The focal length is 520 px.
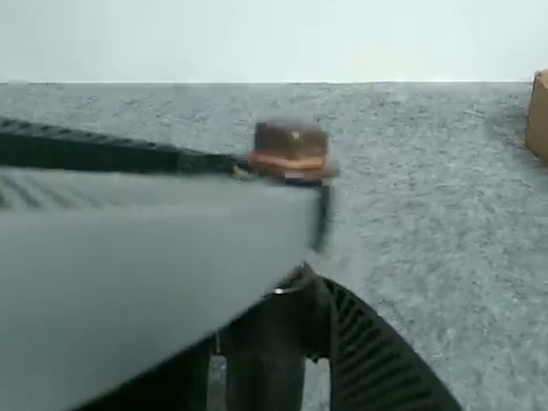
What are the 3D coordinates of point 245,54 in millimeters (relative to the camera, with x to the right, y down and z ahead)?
(-25, -131, 449)

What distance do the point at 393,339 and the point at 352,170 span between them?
0.246 m

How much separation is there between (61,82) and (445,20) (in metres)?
0.364

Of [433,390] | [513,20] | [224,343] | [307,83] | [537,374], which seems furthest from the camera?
[307,83]

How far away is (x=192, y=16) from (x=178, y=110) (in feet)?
0.261

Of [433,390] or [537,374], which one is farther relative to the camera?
[537,374]

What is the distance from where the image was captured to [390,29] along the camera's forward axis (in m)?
0.403

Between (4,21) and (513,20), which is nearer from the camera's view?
(513,20)

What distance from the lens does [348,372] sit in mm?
94

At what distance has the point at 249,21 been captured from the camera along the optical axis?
43.0cm

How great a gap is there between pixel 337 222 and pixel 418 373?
0.684 ft

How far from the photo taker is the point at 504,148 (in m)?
0.332

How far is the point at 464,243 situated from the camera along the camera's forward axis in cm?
26.9

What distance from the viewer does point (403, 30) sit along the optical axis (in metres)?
0.401

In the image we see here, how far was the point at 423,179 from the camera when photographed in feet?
1.049

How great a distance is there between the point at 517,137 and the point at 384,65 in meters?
0.129

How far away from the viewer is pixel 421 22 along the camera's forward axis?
393 mm

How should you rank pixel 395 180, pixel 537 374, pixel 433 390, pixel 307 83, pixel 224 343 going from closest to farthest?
pixel 433 390 < pixel 224 343 < pixel 537 374 < pixel 395 180 < pixel 307 83

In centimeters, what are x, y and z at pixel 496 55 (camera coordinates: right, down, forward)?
(17.3, -11.6, 39.3)

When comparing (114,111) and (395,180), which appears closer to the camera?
(395,180)

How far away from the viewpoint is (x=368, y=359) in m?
0.095

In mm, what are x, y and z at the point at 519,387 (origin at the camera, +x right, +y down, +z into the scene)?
(96, 71, 201)
